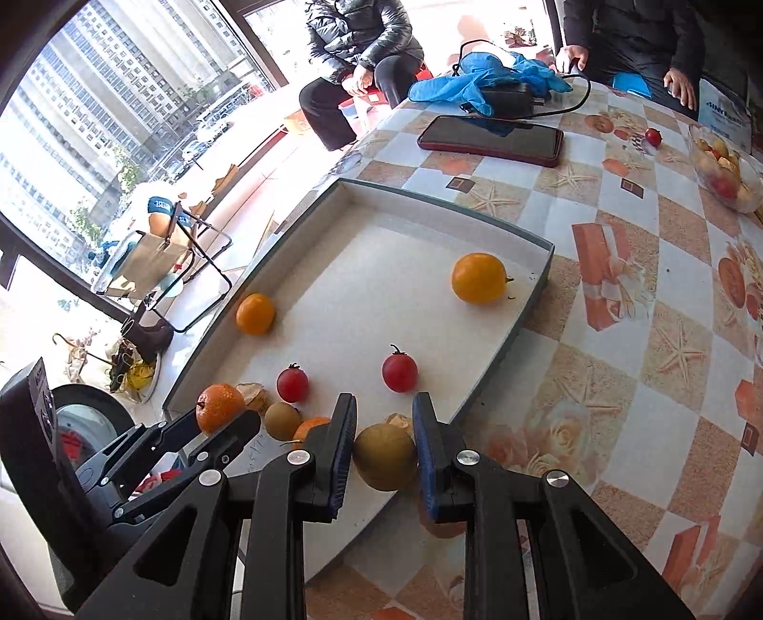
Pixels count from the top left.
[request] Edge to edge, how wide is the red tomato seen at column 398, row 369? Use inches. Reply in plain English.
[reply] Around 0.9 in across.
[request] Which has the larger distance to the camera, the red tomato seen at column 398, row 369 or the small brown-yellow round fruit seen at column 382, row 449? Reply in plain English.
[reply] The red tomato sits farther back.
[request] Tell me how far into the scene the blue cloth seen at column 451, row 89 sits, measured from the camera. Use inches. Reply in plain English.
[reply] It's 11.4 in away.
